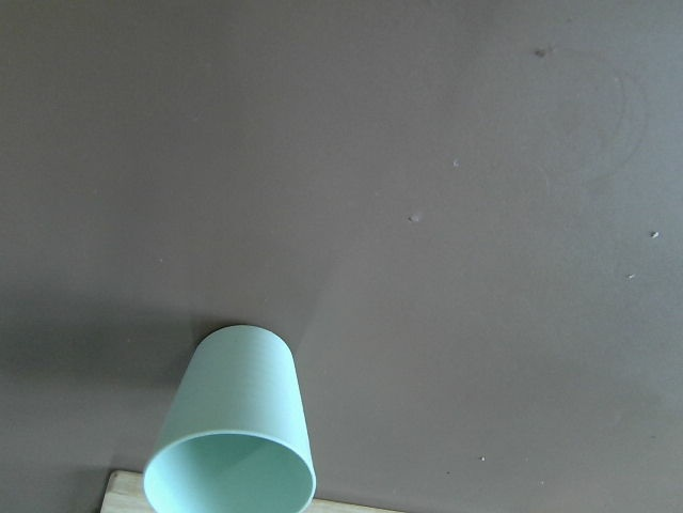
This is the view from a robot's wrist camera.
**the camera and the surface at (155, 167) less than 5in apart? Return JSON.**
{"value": false}

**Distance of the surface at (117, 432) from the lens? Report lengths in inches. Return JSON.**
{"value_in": 12.4}

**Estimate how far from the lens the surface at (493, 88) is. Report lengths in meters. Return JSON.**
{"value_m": 0.222}

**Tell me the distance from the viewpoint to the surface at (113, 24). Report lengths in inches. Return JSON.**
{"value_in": 7.7}

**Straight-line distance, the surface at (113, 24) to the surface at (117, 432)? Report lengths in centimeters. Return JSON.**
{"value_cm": 24.3}

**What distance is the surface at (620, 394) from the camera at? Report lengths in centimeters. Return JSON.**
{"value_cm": 34.1}

